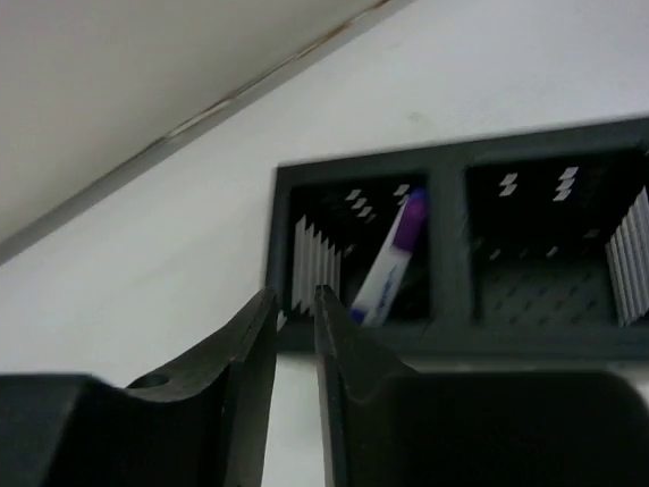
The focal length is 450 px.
What's the camera's distance to the spot at (597, 64) in centimetres? Format: JSON
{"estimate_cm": 34.9}
At what distance from the camera does the spot at (33, 94) appear in centimetres? Format: JSON
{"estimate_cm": 38.8}
Of the two, the spot at (283, 218) and the spot at (101, 92), which one is farther back? Format: JSON
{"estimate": "spot at (101, 92)"}
Which of the spot at (9, 201) and the spot at (433, 437) is the camera farther from? Format: JSON
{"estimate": "spot at (9, 201)"}
How far from the camera would you say the spot at (512, 274) is in centimetres? Format: JSON
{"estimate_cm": 30.1}
